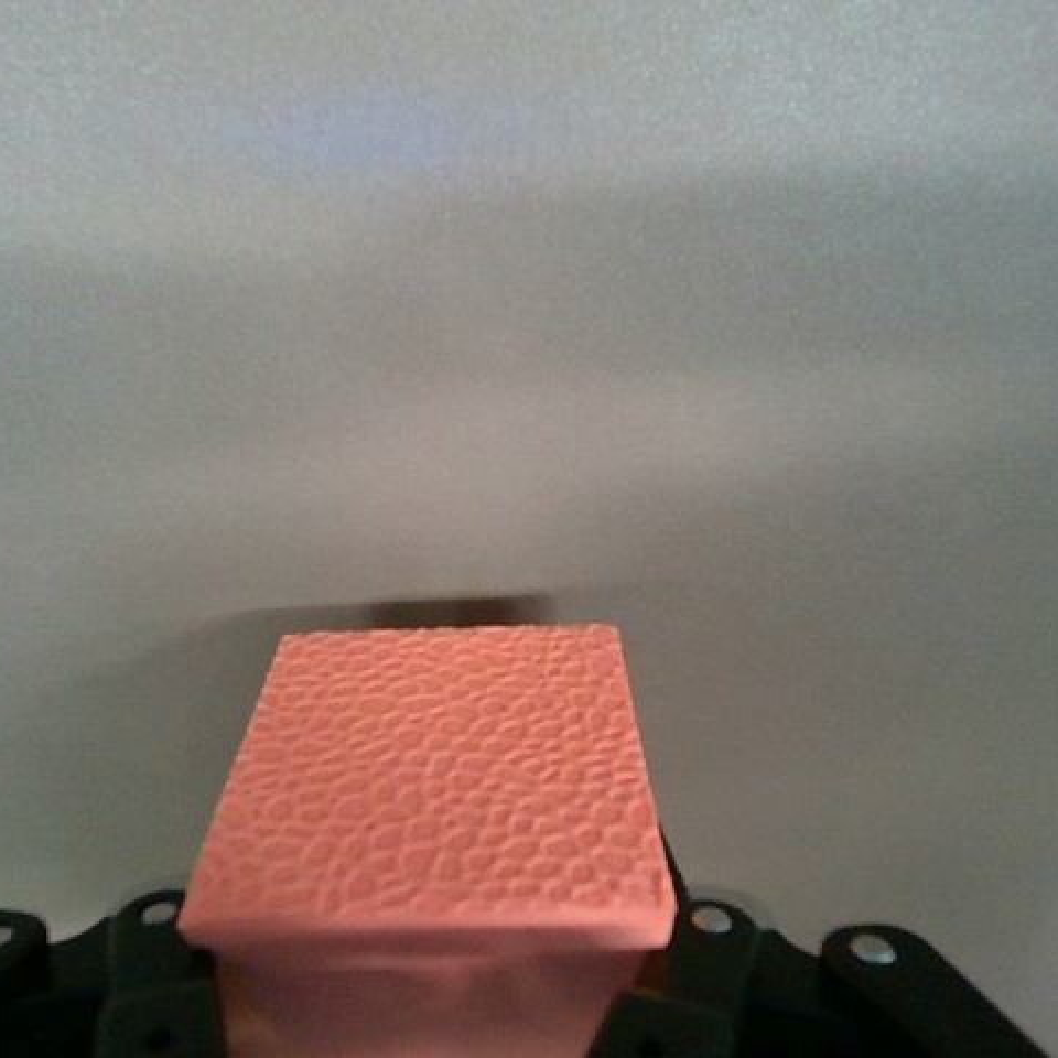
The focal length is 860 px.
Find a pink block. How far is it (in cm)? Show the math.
Position in the image: (433, 876)
Endpoints: (206, 841), (660, 841)
Span in pixels = 660 - 206 = 454 px
Physical span ≈ 5.8 cm
Depth = focal length · physical span / span in pixels = 860 · 5.8 / 454 = 11.0 cm
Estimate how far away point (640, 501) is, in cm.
16.4
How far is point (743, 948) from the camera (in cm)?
10.8
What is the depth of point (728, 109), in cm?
13.8
